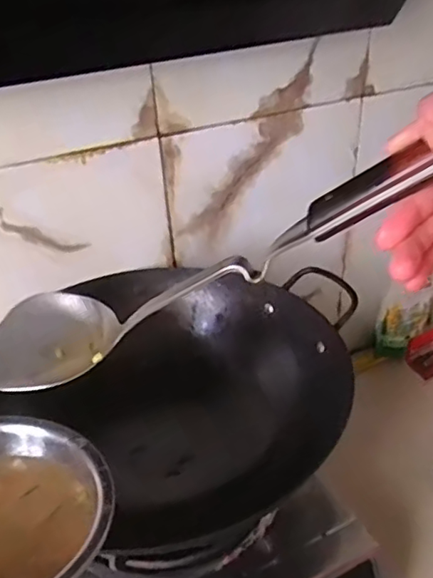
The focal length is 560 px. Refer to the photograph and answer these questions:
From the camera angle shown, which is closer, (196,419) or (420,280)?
(420,280)

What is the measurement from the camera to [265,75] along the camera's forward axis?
2.093 ft

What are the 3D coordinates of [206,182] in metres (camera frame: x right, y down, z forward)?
(-0.010, -0.111, 0.661)

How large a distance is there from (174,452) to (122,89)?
1.154 ft

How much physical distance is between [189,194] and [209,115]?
0.081 m

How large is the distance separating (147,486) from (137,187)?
1.022 ft

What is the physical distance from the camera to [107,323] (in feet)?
1.411

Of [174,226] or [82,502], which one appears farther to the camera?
[174,226]

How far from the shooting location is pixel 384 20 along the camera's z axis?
609mm

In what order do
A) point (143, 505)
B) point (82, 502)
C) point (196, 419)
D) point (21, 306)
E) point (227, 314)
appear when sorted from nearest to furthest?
point (82, 502) < point (21, 306) < point (143, 505) < point (196, 419) < point (227, 314)

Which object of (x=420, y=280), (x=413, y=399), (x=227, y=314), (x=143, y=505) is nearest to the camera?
(x=420, y=280)

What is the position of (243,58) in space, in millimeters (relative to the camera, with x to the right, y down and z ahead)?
(28, -222, 620)

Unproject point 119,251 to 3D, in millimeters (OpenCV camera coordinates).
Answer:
(-108, -36, 655)

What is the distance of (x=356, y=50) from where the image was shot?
26.07 inches

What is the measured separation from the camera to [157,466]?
544 millimetres

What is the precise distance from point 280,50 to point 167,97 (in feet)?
0.422

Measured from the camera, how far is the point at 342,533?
20.67 inches

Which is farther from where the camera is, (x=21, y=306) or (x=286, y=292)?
(x=286, y=292)

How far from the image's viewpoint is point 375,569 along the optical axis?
1.632 ft

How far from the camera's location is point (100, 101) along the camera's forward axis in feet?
1.917

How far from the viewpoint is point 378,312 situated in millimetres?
821

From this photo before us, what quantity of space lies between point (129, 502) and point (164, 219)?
1.023ft

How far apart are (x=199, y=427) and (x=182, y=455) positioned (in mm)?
37
